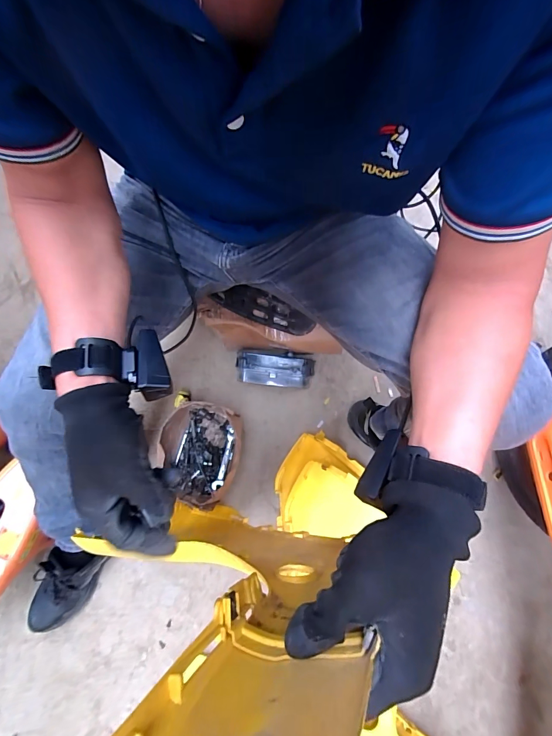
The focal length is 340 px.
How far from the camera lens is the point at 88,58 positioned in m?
0.184

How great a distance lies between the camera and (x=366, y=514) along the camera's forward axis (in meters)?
0.698

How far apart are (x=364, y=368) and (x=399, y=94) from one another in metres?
0.666

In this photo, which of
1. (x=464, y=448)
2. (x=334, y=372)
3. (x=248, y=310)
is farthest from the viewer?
(x=334, y=372)

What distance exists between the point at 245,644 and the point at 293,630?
0.037 meters

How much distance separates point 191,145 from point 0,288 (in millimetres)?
974

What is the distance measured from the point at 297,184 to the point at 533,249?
0.612 ft

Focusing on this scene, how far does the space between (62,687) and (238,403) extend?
0.686 m

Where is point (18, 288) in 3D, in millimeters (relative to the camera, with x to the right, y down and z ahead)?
(-710, -220, 923)

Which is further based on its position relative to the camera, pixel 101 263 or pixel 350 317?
pixel 350 317

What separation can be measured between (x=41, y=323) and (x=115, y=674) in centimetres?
70.7

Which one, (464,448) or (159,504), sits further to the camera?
(159,504)

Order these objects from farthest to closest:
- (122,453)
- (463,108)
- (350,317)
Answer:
1. (350,317)
2. (122,453)
3. (463,108)

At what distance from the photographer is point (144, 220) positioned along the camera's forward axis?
0.437 meters

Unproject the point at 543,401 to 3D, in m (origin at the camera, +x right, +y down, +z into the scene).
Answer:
(0.245, 0.030, 0.307)

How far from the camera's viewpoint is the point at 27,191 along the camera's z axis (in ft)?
0.977

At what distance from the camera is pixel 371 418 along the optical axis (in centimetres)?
66.0

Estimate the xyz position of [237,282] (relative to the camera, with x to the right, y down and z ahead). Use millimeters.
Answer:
(-58, -127, 499)

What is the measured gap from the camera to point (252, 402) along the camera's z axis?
81.9 cm

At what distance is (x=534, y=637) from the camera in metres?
0.673

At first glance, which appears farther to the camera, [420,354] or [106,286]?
[106,286]

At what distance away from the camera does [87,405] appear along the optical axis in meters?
0.286

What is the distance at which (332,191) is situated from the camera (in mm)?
265
